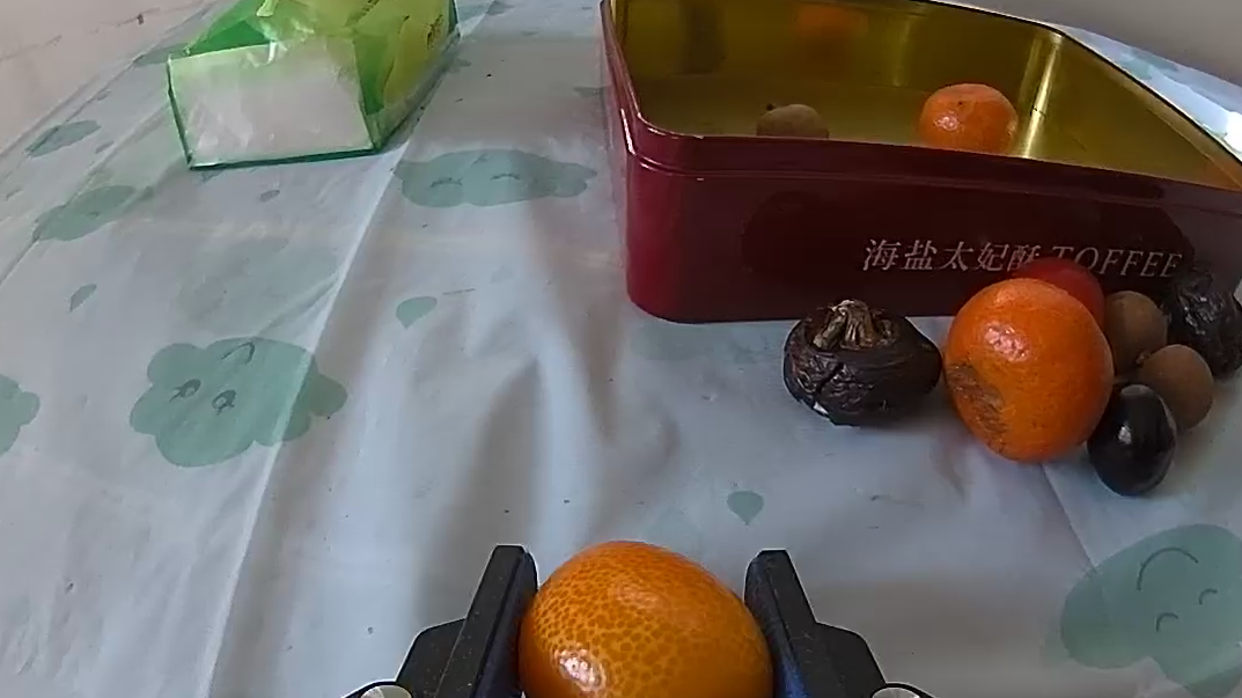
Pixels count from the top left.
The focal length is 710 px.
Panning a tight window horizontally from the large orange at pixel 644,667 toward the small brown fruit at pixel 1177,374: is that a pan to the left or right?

right

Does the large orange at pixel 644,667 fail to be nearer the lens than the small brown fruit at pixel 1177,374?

no

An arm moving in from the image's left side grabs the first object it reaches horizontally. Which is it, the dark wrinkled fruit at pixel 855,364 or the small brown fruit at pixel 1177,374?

the dark wrinkled fruit

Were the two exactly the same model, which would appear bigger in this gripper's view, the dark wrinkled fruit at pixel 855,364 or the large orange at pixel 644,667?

the large orange

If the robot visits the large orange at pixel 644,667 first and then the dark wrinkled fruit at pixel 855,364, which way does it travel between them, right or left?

right

